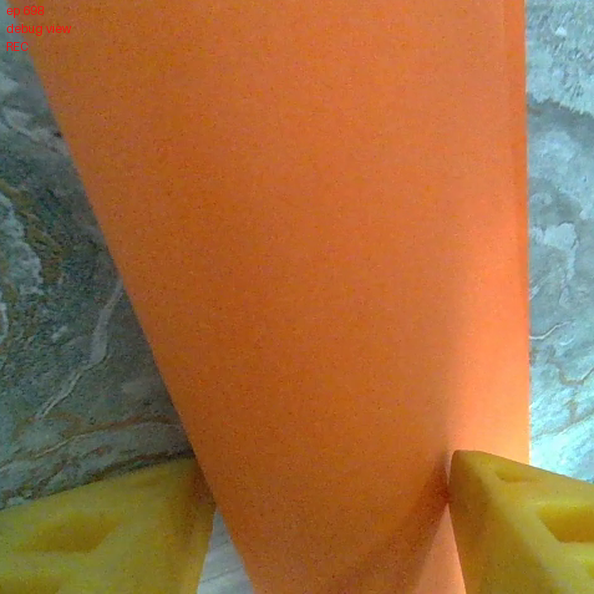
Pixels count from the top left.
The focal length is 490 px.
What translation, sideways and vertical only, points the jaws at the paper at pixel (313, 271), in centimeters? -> 0.2 to the left; 4.3 up
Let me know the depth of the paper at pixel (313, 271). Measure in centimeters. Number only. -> 7.5
